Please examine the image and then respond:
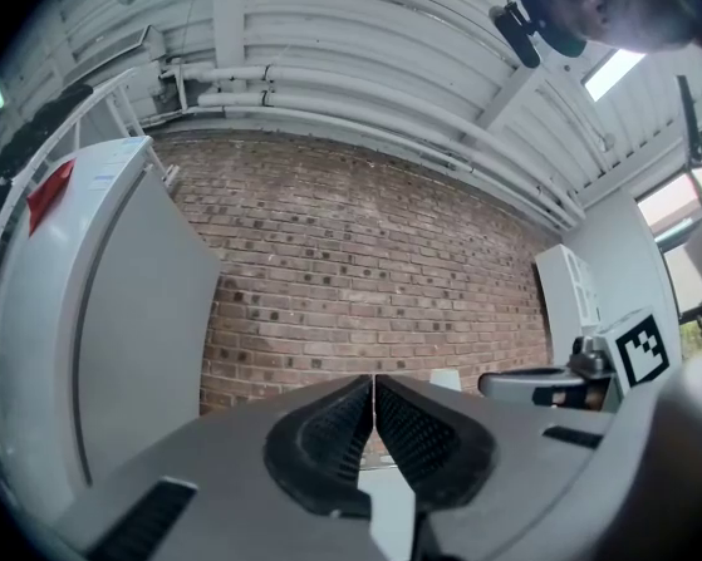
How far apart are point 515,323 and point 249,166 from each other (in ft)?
6.40

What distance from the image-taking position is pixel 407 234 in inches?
39.51

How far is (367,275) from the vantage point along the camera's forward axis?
34.41 inches

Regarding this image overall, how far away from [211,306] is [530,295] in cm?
200.6

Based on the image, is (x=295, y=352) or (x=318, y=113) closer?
(x=295, y=352)

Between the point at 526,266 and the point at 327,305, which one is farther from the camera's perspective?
the point at 526,266

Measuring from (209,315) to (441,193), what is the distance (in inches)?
59.75

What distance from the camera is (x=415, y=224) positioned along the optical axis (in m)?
1.04

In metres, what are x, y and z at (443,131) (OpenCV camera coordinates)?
(0.653, -1.094, 1.053)

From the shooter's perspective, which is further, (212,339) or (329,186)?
(329,186)

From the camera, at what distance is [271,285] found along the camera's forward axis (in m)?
0.77

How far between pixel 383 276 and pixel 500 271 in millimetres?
908

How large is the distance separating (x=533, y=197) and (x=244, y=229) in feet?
7.93

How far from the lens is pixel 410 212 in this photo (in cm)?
106.2

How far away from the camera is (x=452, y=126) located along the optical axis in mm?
899

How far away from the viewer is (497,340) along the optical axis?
0.91 m

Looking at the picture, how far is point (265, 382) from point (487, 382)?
74.2 cm

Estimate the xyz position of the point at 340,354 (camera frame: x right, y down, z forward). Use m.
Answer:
(-0.044, 0.302, 0.740)

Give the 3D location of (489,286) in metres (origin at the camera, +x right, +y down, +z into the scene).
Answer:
(0.875, 0.042, 1.018)

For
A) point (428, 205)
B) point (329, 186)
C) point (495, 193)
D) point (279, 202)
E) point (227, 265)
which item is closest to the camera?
point (227, 265)

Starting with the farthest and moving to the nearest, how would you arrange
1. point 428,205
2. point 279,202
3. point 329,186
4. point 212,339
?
point 428,205, point 329,186, point 279,202, point 212,339

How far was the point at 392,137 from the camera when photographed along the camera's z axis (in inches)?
41.03

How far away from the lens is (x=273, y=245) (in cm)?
82.9
